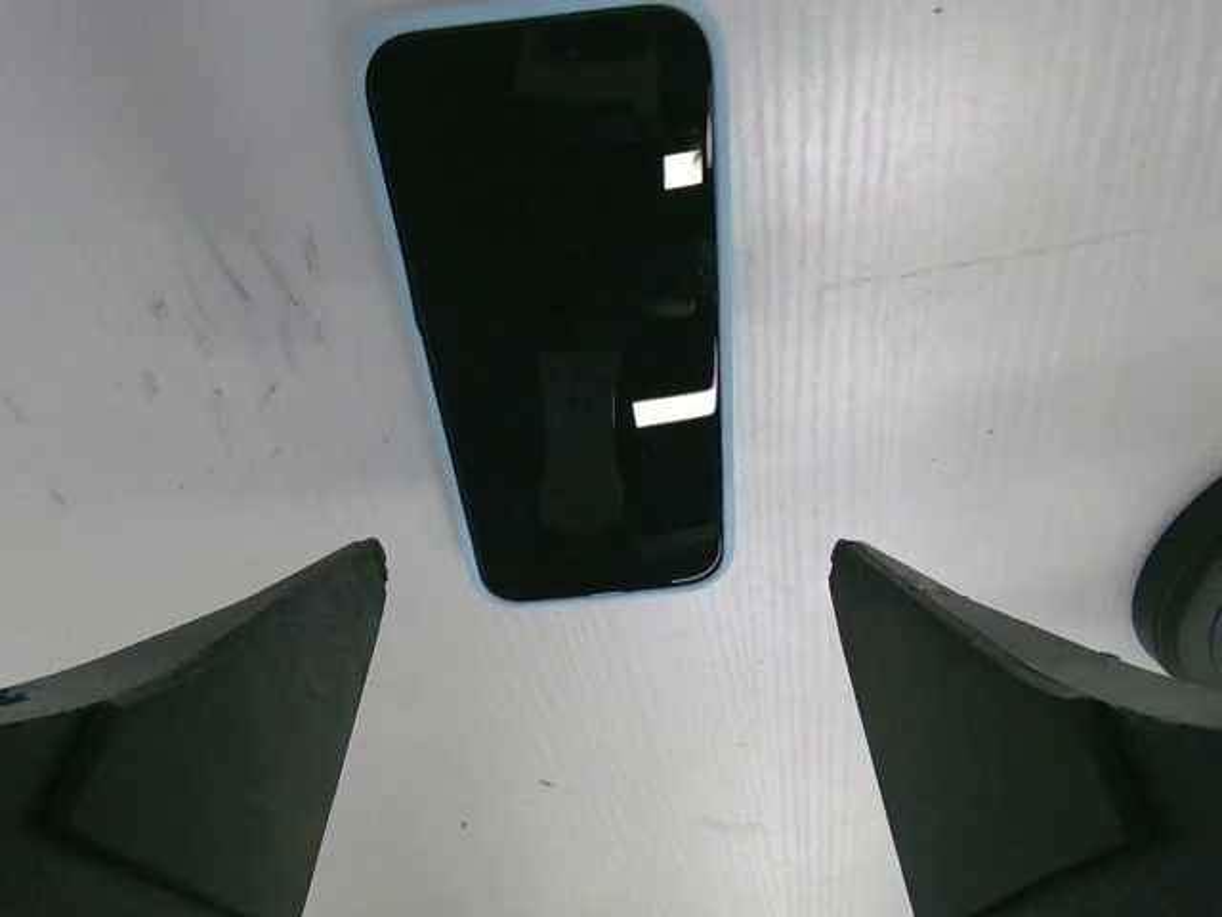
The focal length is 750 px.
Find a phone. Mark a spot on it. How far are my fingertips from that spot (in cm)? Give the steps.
Where the fingertips would meet: pixel (606, 556), depth ≈ 14.9 cm
Phone: pixel (548, 157), depth ≈ 15.8 cm
Forward = object depth - fingertip depth = 15.8 - 14.9 = 0.9 cm
Right of the fingertips ≈ -1.2 cm
Down from the fingertips ≈ -8.3 cm
Straight-line distance = sqrt(forward^2 + right^2 + down^2) = sqrt(0.9^2 + (-1.2)^2 + (-8.3)^2) = 8.4 cm
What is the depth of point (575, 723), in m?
0.265
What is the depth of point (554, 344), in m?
0.181
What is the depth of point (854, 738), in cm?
27.9
